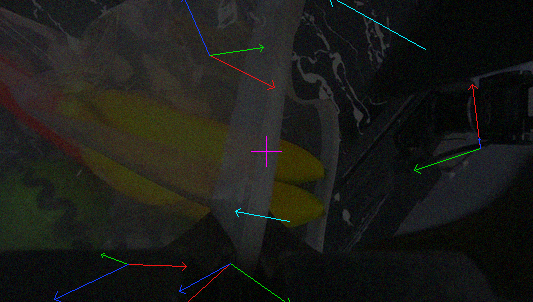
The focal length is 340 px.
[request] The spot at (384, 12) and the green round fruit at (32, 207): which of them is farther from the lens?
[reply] spot at (384, 12)
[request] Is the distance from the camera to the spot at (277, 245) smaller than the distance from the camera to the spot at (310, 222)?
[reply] Yep.
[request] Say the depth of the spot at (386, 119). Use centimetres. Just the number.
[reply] 48
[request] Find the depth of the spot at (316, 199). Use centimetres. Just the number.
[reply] 21
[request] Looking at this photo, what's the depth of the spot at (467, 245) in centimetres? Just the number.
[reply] 9
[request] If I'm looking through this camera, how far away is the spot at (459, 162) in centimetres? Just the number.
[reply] 57
